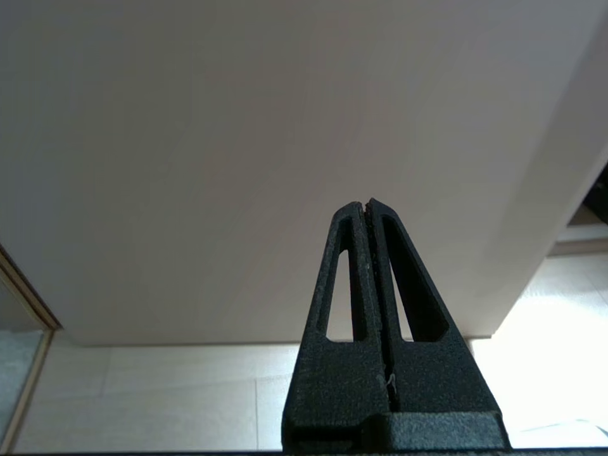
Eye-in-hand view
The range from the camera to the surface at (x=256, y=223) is 0.66 metres.
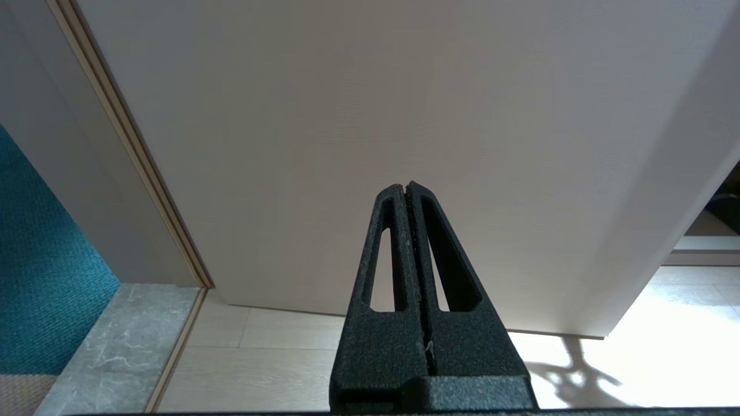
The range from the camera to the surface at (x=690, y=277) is 1.00 metres.
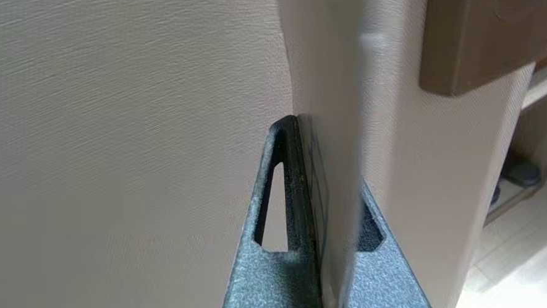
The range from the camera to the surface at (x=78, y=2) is 0.12 metres.
